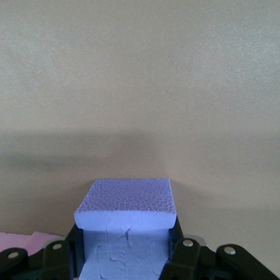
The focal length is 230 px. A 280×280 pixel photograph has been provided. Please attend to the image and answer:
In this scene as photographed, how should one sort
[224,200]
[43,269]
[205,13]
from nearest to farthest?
[43,269] → [205,13] → [224,200]

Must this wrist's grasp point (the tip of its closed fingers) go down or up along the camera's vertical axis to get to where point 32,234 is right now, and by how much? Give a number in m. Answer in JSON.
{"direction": "down", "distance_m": 0.023}

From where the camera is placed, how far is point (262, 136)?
17.2 cm

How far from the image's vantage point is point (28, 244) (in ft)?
0.61

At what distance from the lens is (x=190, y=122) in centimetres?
17.5

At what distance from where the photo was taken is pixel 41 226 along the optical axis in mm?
201

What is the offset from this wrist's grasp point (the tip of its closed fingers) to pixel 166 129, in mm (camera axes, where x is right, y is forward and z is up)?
(29, 14, 68)

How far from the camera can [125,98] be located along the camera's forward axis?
0.18 m

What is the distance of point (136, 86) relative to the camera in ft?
0.57

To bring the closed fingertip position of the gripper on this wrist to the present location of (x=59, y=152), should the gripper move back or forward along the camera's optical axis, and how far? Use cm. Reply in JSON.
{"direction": "forward", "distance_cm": 2.4}

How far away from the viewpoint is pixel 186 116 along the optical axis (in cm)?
17.4

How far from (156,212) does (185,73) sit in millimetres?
104

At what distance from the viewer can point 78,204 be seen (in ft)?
0.64

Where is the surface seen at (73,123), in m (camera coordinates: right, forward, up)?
(-0.054, 0.183, 0.013)

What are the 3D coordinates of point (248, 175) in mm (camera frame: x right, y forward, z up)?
(86, 177, -29)

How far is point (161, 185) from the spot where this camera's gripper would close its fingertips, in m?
0.04

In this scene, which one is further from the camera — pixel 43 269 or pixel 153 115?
pixel 153 115

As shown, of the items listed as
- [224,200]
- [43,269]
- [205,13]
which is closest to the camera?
[43,269]

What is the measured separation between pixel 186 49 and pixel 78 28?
0.272 ft

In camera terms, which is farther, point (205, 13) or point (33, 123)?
point (33, 123)

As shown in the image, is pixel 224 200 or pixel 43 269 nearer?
pixel 43 269

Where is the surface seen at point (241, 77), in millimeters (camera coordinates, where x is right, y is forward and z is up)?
(75, 166, 46)

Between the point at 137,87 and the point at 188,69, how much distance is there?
0.04 metres

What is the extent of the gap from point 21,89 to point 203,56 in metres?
0.14

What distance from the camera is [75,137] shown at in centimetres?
18.4

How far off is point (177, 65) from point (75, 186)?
12.8 centimetres

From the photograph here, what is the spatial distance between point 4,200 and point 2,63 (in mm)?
117
